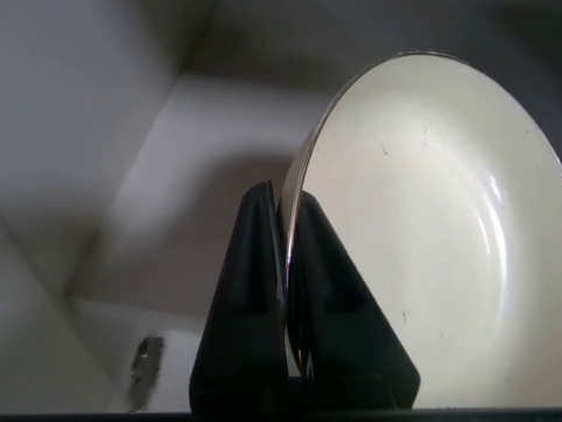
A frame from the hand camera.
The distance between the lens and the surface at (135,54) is 22.3 centimeters.
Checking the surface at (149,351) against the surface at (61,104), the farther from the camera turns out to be the surface at (149,351).
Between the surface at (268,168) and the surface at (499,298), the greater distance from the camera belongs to the surface at (268,168).
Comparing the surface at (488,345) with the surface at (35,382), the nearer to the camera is the surface at (488,345).
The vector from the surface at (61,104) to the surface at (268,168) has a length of 13.4 centimeters.
